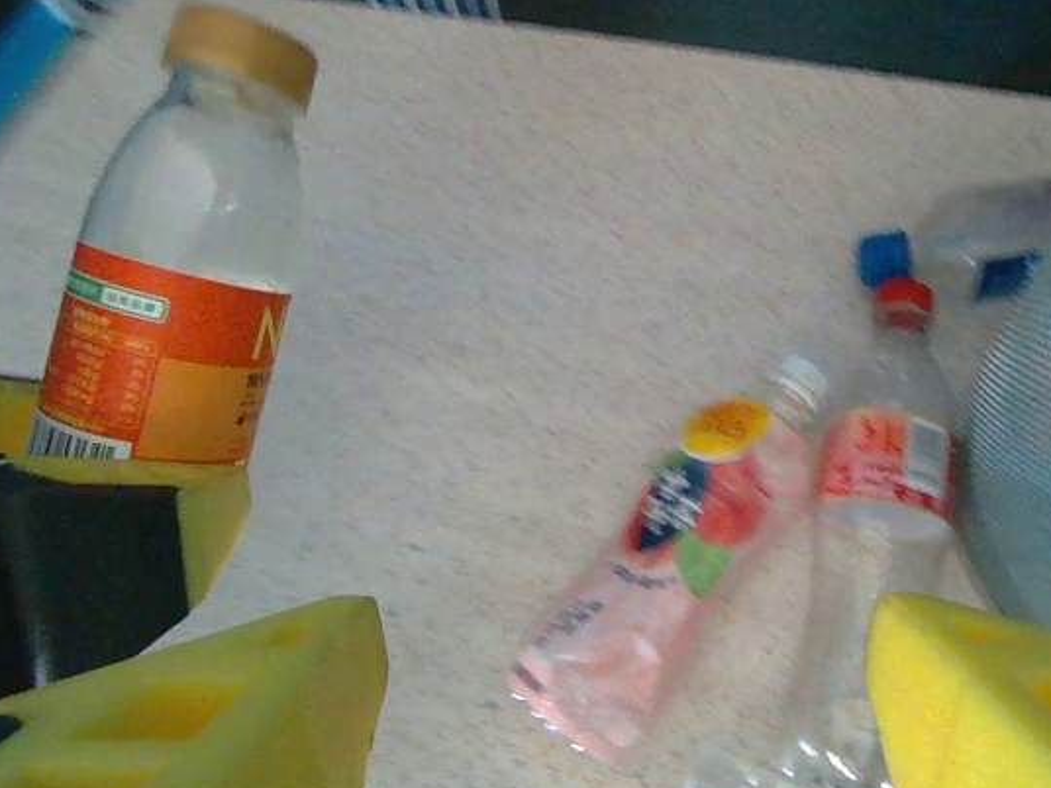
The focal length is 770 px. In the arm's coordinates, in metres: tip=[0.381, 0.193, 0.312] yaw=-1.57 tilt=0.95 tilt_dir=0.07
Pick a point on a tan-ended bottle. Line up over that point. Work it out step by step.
Tan-ended bottle: pixel (167, 336)
Going straight down, the gripper lands at: (682, 721)
Error right in the picture ≈ -0.128 m
Error up in the picture ≈ 0.087 m
Picture right, in the arm's axes = (cos(yaw), sin(yaw)) = (cos(-1.57), sin(-1.57)) = (0.001, -1.000)
Picture up, in the arm's axes = (-sin(yaw), cos(yaw)) = (1.000, 0.001)
Move = error right * picture right + error up * picture up = -0.128 * (0.001, -1.000) + 0.087 * (1.000, 0.001) = (0.087, 0.128) m
Target = tip + move = (0.381, 0.193) + (0.087, 0.128) = (0.468, 0.321) m
Distance to move = sqrt(0.087^2 + 0.128^2) = 0.155 m
Lined up before the move (within 0.02 m)? 0.155 >= 0.02, so no
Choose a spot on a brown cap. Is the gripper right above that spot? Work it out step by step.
Brown cap: pixel (220, 38)
Going straight down, the gripper lands at: (682, 721)
Error right in the picture ≈ -0.112 m
Error up in the picture ≈ 0.161 m
Picture right, in the arm's axes = (cos(yaw), sin(yaw)) = (cos(-1.57), sin(-1.57)) = (0.001, -1.000)
Picture up, in the arm's axes = (-sin(yaw), cos(yaw)) = (1.000, 0.001)
Move = error right * picture right + error up * picture up = -0.112 * (0.001, -1.000) + 0.161 * (1.000, 0.001) = (0.161, 0.112) m
Target = tip + move = (0.381, 0.193) + (0.161, 0.112) = (0.542, 0.305) m
Distance to move = sqrt(0.161^2 + 0.112^2) = 0.196 m
Lined up (within 0.02 m)? 0.196 >= 0.02, so no
